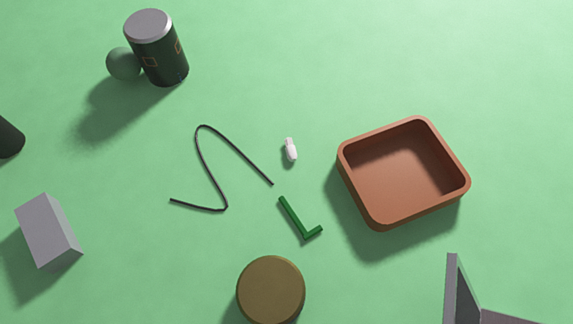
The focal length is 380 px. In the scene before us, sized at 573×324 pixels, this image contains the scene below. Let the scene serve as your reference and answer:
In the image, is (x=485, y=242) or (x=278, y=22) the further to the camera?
(x=278, y=22)

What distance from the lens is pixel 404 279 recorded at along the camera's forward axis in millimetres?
483

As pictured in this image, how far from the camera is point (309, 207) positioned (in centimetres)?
53.3

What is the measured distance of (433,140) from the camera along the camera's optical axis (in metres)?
0.551

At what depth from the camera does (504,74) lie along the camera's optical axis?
630mm

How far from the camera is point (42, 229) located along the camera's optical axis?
499 mm

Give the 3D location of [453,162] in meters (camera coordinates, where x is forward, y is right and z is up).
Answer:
(0.523, 0.232, 0.000)

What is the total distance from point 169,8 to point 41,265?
1.685ft

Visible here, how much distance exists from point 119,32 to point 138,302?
0.501m

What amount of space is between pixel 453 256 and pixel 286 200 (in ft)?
0.864

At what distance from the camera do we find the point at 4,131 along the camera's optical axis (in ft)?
1.827

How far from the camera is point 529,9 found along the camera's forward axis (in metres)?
0.699

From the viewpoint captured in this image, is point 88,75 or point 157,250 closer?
point 157,250

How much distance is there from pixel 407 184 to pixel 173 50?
16.16 inches

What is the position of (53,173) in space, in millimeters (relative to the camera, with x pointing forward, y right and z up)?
(575, -357, -18)

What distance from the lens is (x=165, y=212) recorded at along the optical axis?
0.538 m

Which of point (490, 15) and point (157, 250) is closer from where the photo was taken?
point (157, 250)

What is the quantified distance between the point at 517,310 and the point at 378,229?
18.9 centimetres

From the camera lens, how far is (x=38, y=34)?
0.719 meters

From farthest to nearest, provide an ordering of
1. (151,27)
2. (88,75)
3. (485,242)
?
(88,75) → (151,27) → (485,242)

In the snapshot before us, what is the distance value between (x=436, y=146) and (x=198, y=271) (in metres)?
0.379

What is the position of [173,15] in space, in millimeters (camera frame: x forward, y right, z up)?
(728, -218, 284)

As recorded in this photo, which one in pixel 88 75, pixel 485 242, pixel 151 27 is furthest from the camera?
pixel 88 75
